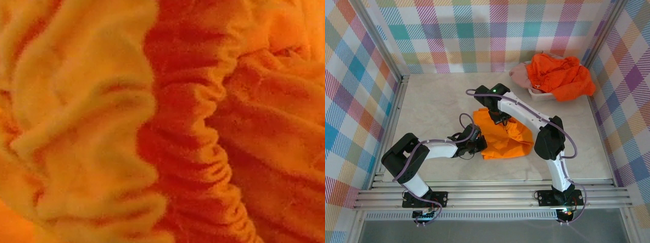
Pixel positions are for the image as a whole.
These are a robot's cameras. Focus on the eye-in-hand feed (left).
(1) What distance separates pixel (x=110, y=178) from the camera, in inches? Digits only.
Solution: 2.3
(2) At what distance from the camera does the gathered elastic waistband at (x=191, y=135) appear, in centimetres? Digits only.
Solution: 6.7
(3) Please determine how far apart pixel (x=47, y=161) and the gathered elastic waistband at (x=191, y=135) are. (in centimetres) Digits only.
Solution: 1.9
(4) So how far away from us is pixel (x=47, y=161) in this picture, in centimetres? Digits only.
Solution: 6.4
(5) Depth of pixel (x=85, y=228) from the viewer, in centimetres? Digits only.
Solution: 6.1
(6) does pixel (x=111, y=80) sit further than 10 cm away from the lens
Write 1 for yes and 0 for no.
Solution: 0
